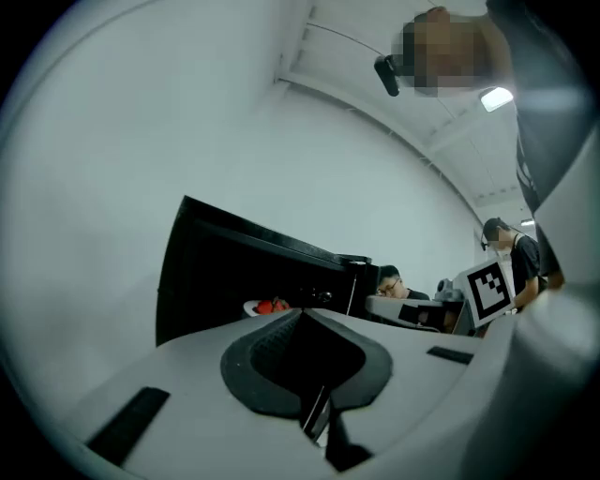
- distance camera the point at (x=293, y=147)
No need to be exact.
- around 40 inches
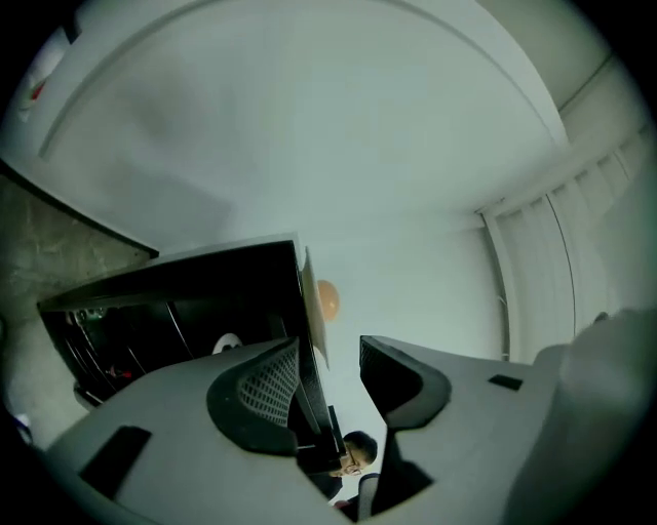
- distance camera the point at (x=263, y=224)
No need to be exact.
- around 30 inches
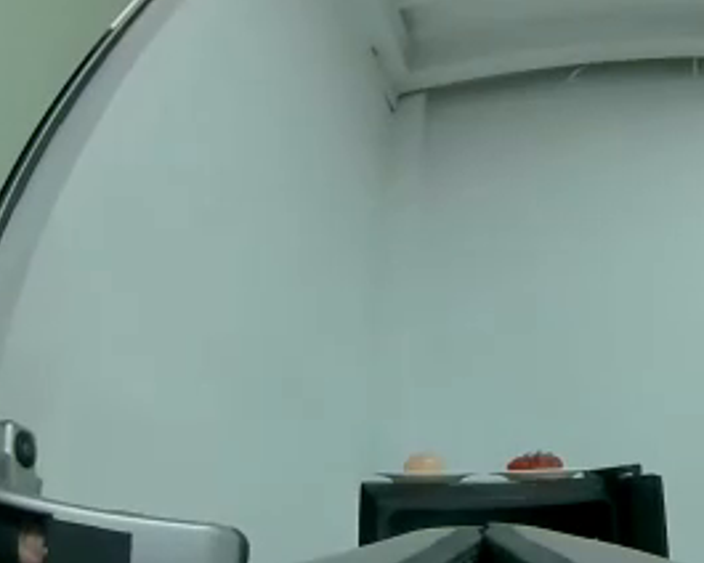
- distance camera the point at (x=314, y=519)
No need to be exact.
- around 37 inches
